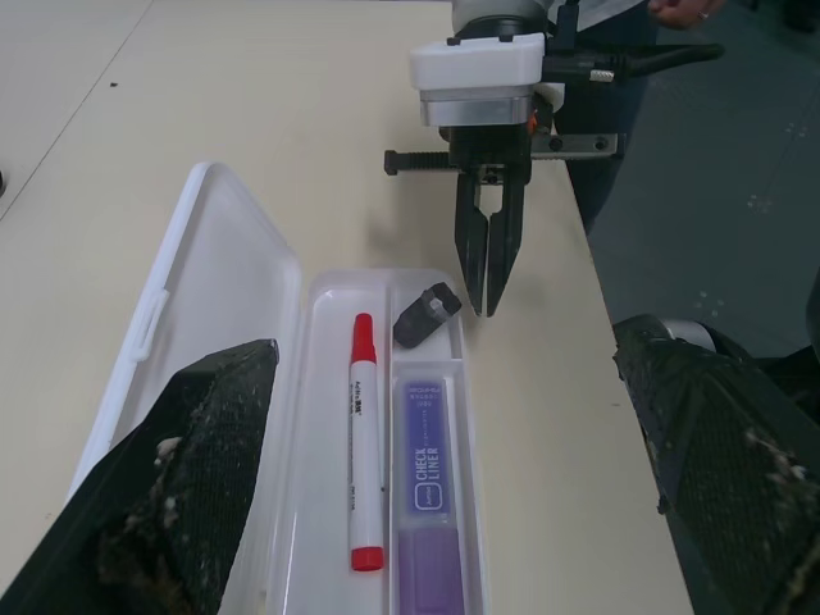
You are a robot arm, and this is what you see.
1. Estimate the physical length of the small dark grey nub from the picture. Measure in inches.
~1.6 inches
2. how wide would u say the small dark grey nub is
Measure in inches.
~0.8 inches
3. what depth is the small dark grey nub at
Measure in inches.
~10.8 inches
